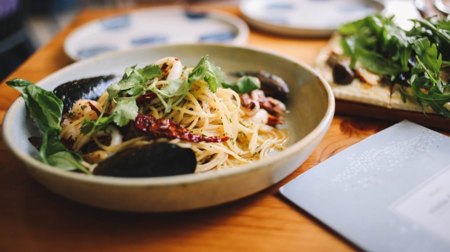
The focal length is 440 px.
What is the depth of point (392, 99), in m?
0.38
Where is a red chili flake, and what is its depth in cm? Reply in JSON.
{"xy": [169, 129], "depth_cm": 31.1}
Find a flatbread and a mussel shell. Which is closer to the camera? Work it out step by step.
Flatbread: pixel (363, 87), depth ≈ 40.4 cm
Mussel shell: pixel (149, 161), depth ≈ 28.0 cm
Depths: 28.0 < 40.4
Answer: mussel shell
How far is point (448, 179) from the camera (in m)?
0.30
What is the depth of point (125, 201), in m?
0.26
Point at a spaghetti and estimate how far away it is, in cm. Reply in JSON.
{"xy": [176, 117], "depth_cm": 34.6}
